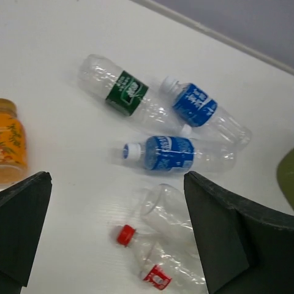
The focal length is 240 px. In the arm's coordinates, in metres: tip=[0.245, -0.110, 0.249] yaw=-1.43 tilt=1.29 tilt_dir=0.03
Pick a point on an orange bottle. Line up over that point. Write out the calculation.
Orange bottle: at (0, 150)
Spot straight below the gripper: (66, 217)
Offset right in the image ≈ -0.094 m
Offset up in the image ≈ 0.068 m
Image right, in the arm's axes = (cos(yaw), sin(yaw)) = (cos(-1.43), sin(-1.43)) = (0.140, -0.990)
Image up, in the arm's axes = (-sin(yaw), cos(yaw)) = (0.990, 0.140)
Move = offset right · image right + offset up · image up = -0.094 · (0.140, -0.990) + 0.068 · (0.990, 0.140) = (0.054, 0.103) m
Target = tip + move = (0.245, -0.110) + (0.054, 0.103) = (0.299, -0.007) m
Distance to move = √(0.054² + 0.103²) = 0.116 m
Lined up to begin with (within 0.02 m)? 0.116 ≥ 0.02, so no
